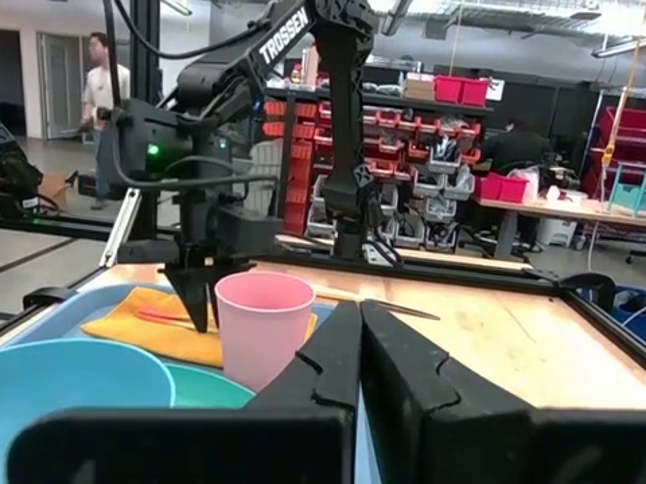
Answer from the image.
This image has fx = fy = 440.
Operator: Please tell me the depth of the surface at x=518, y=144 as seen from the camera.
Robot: 104.8 inches
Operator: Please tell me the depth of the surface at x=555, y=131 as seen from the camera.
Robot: 161.9 inches
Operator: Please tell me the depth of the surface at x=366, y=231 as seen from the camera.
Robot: 29.6 inches
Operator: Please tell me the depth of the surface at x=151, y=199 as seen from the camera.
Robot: 29.8 inches
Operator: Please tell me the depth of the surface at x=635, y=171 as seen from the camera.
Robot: 100.4 inches
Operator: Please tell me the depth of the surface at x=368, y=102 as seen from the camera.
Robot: 91.6 inches
